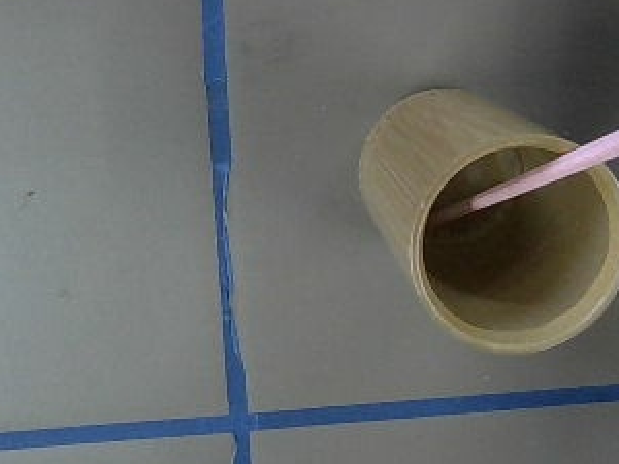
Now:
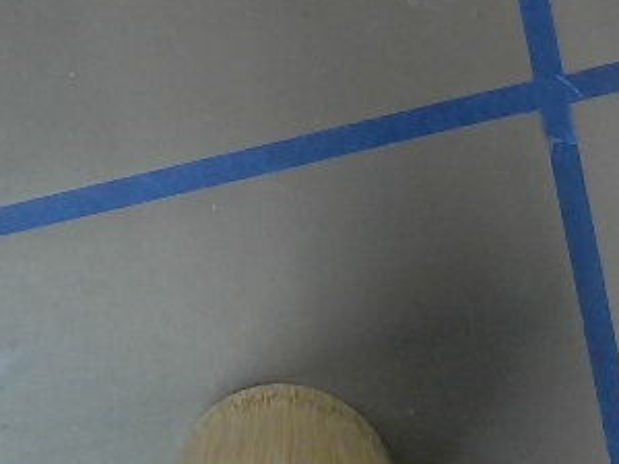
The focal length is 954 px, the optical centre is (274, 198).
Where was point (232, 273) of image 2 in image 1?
[463, 7]
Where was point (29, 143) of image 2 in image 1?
out of view
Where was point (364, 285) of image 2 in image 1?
[555, 33]
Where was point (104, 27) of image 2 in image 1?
out of view
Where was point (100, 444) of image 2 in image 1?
[338, 122]
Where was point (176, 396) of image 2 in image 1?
[402, 94]
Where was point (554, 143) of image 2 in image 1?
out of view
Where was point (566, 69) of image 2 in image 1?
out of view
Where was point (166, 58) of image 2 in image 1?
out of view
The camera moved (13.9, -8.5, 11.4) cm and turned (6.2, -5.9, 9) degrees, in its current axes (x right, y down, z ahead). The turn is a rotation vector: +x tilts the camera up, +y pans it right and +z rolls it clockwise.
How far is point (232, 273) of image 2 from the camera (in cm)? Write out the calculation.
Match in image 1: (463, 7)
Lens distortion: small
With the camera's turn undone = (463, 7) rotated by (-6.2, 5.9, -9) degrees = (538, 74)
Disparity in x = 538 - 232 = 306 px
Pixels from centre = 538 - 274 = 264 px
Depth = (focal length * move right - pixels from centre * move ahead) / disparity = (954 * 13.9 - 264 * 11.4) / 306 = (13260.6 - 3009.6) / 306 = 10251 / 306 = 33.5 cm
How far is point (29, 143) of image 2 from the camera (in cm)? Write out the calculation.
Match in image 1: out of view, so can't triangulate
Estimated depth: about 33.0 cm
